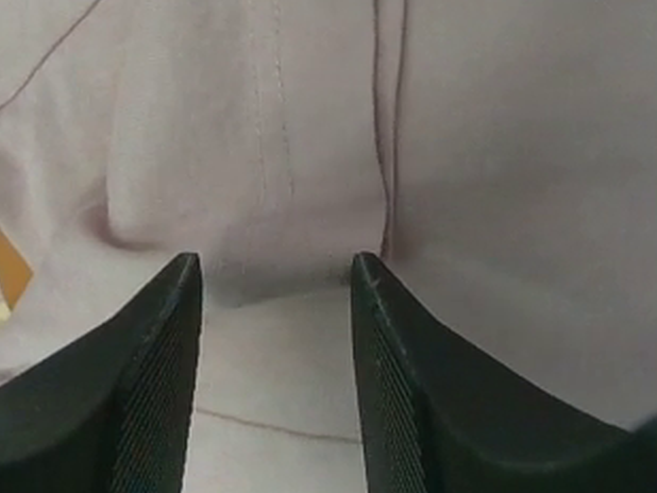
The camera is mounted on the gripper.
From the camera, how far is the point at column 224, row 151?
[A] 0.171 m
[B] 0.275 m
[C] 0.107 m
[A]
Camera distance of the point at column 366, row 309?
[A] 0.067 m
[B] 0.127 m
[B]
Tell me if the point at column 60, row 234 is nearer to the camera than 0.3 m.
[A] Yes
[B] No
[A]
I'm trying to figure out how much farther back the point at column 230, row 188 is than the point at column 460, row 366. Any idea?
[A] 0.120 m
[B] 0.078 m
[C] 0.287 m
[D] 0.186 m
[B]
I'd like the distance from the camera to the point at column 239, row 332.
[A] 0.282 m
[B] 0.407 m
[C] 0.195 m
[C]
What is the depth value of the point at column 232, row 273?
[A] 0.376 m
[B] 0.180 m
[B]
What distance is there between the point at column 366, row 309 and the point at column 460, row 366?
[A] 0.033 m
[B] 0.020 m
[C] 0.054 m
[A]
